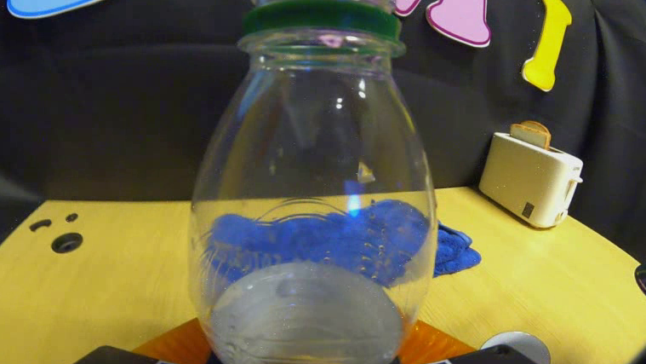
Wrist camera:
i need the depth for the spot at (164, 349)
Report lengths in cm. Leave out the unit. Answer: 6.8
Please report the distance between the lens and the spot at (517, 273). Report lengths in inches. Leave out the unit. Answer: 11.5
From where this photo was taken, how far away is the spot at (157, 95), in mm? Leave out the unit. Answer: 281
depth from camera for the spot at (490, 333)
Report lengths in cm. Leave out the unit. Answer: 20.1
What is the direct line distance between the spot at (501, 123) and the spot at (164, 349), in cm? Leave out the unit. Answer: 62.8
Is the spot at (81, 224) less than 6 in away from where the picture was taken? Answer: No.
